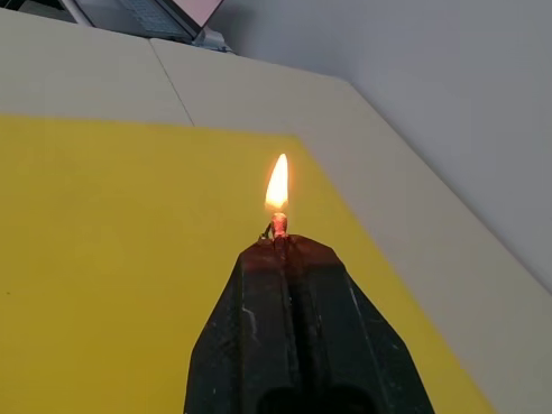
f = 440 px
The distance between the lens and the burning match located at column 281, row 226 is 10.3 centimeters.
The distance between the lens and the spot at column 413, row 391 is 6.3 centimeters.
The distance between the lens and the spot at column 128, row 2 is 96.7 centimeters.
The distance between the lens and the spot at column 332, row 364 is 6.2 centimeters.
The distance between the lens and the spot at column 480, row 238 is 58.5 centimeters.
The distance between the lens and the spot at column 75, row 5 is 84.1 centimeters.
